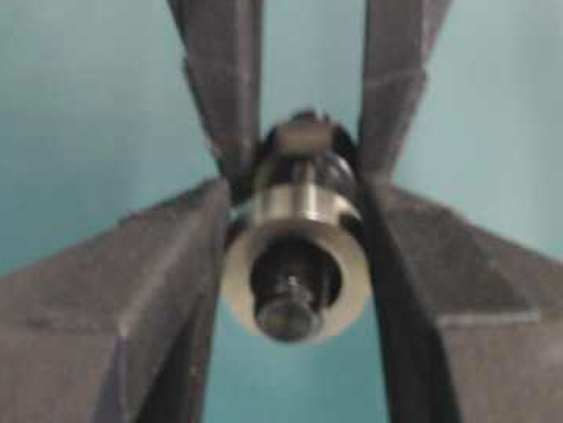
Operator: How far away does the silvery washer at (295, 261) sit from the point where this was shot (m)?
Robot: Maybe 0.142 m.
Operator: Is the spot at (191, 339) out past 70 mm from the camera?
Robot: yes
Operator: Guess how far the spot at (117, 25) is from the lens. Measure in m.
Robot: The spot at (117, 25) sits about 0.346 m away.
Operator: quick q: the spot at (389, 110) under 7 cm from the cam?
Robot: no
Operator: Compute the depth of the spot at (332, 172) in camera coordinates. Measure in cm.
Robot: About 15.3 cm.
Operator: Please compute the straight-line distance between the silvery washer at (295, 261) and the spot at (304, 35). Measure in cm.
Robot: Around 21.3 cm, point to point.
